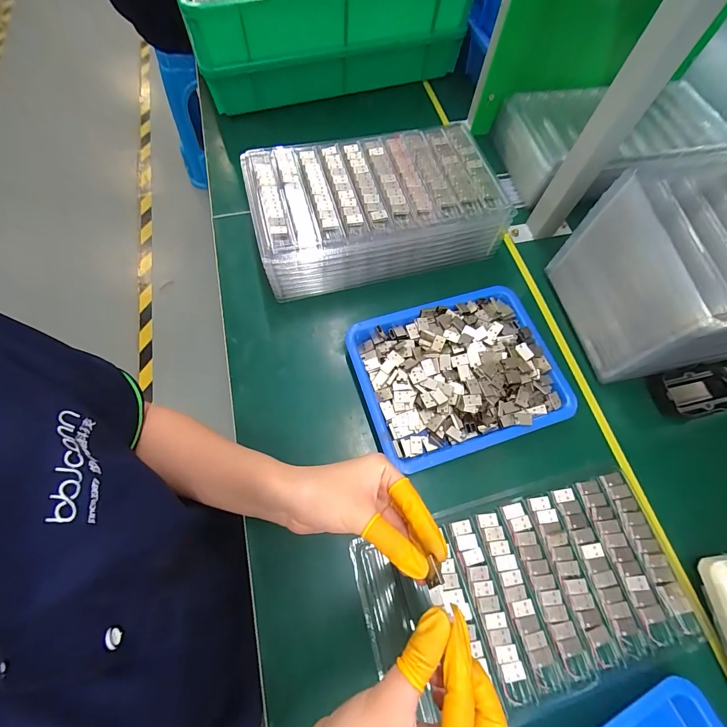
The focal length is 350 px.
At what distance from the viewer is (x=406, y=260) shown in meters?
0.43

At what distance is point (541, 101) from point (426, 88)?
225mm

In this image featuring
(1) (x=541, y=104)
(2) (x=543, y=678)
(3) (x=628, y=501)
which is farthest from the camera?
(1) (x=541, y=104)

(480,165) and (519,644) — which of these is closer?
(519,644)

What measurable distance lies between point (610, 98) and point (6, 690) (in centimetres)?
58.5

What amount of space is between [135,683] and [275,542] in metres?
0.17

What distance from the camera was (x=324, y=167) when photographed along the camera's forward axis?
1.399 ft

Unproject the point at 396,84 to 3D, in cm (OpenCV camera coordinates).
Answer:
(5.9, -50.4, 63.1)

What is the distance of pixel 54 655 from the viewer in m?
0.16

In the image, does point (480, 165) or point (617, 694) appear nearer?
point (617, 694)

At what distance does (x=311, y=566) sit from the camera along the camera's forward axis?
0.37 meters

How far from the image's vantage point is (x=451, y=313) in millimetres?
406

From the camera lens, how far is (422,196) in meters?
0.41

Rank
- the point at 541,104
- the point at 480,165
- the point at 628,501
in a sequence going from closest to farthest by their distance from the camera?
the point at 628,501 < the point at 480,165 < the point at 541,104

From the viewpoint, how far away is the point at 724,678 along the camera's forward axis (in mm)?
299

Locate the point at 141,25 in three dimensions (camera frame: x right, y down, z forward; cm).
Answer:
(-64.3, -97.6, 100.7)

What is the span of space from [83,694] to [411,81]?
0.85 metres

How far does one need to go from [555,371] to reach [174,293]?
1541mm

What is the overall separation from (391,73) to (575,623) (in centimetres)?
80.3

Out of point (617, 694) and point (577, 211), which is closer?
point (617, 694)

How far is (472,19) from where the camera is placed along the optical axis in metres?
0.56

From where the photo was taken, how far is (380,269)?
0.43m

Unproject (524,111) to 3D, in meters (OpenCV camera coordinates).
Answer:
(0.246, -0.383, 0.530)
